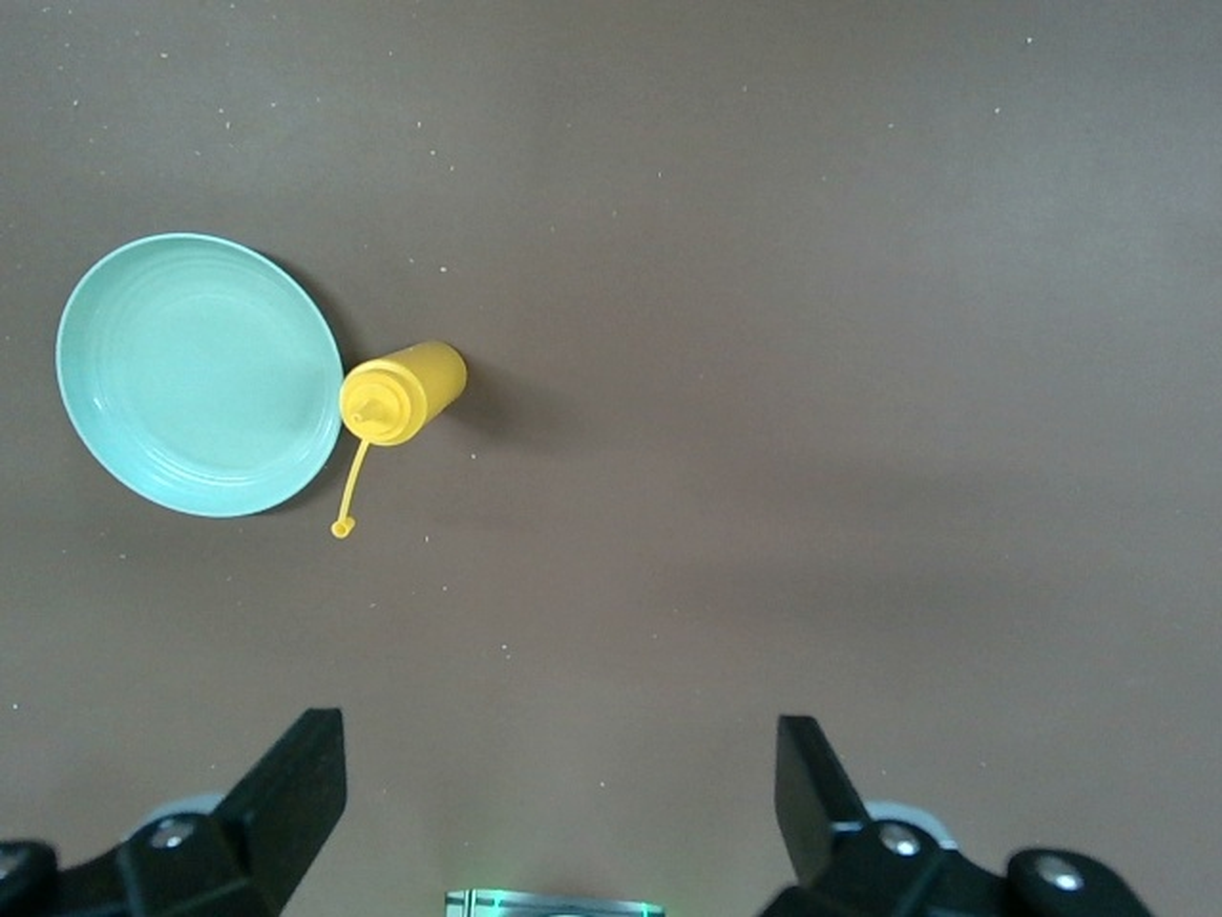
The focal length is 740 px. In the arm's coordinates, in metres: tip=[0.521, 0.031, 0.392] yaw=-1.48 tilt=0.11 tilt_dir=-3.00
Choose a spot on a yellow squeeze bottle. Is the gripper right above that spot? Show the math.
Yellow squeeze bottle: at (396, 392)
Going straight down, the gripper lands at: (592, 425)
Error right in the picture ≈ -0.100 m
Error up in the picture ≈ 0.045 m
Picture right, in the arm's axes = (cos(yaw), sin(yaw)) = (cos(-1.48), sin(-1.48)) = (0.091, -0.996)
Picture up, in the arm's axes = (-sin(yaw), cos(yaw)) = (0.996, 0.091)
Move = error right × picture right + error up × picture up = -0.100 × (0.091, -0.996) + 0.045 × (0.996, 0.091) = (0.036, 0.104) m
Target = tip + move = (0.521, 0.031) + (0.036, 0.104) = (0.557, 0.135) m
Distance to move = √(0.036² + 0.104²) = 0.110 m
Lined up (within 0.02 m)? 0.110 ≥ 0.02, so no
